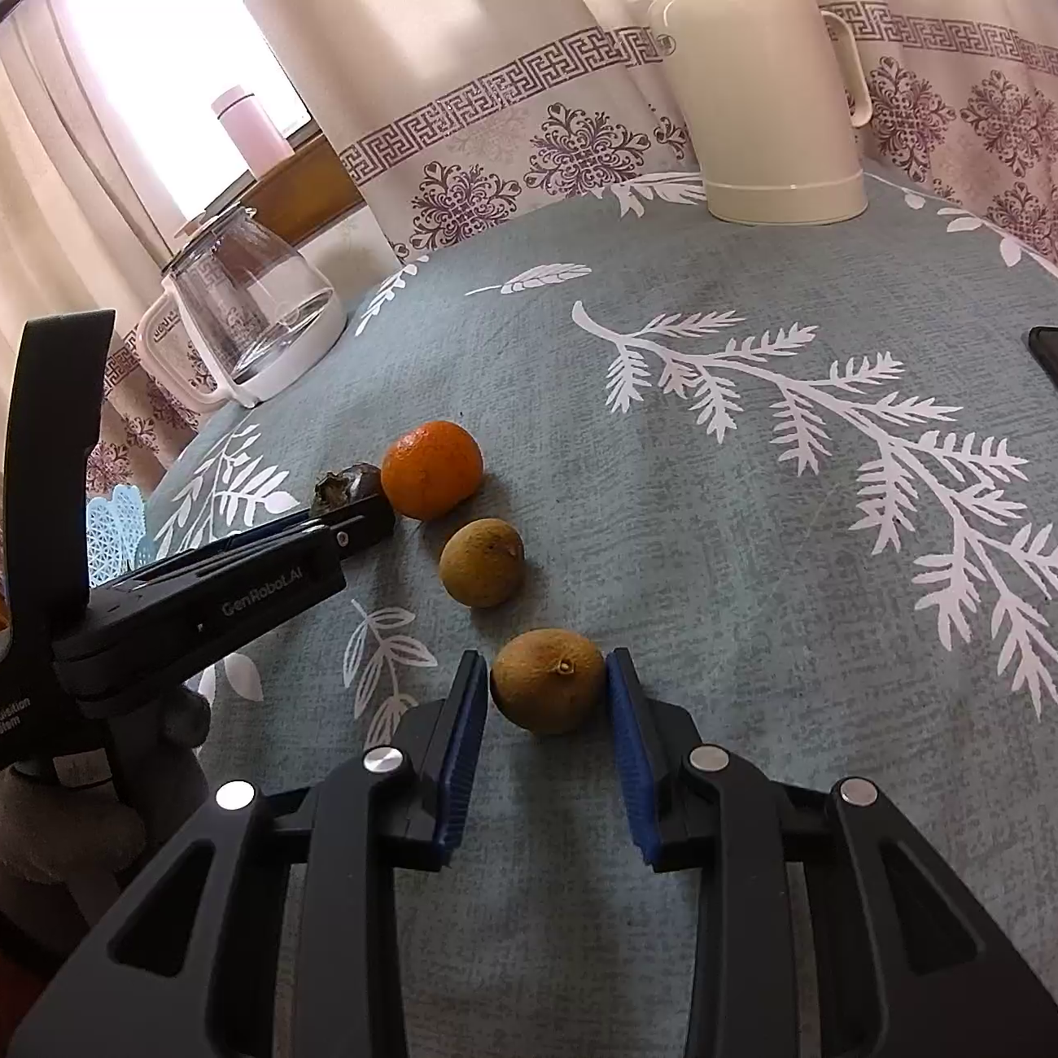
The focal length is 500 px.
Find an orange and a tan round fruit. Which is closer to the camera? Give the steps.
Orange: pixel (434, 465), depth: about 17.8 cm
Tan round fruit: pixel (547, 677), depth: about 11.2 cm
Compare the depths: 11.2 < 17.8
Answer: tan round fruit
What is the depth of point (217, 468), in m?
0.36
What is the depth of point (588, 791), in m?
0.11
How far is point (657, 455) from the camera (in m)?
0.17
